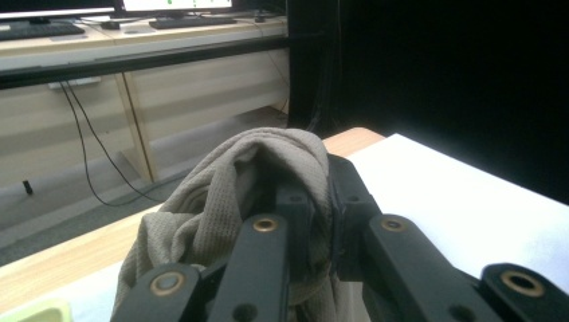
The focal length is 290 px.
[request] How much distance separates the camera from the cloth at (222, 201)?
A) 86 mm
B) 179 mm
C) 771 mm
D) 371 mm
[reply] A
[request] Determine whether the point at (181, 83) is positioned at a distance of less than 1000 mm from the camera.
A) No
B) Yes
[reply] A
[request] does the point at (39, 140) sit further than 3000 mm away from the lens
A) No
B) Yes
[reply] A
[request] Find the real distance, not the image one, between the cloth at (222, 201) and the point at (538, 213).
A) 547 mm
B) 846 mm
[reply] A
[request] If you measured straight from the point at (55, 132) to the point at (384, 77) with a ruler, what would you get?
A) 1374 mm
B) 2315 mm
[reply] A
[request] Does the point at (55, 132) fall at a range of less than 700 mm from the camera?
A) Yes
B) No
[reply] B
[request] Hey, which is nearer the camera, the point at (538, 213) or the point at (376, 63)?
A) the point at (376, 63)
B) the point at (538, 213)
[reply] B
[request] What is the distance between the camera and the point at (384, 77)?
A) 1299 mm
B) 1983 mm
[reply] A
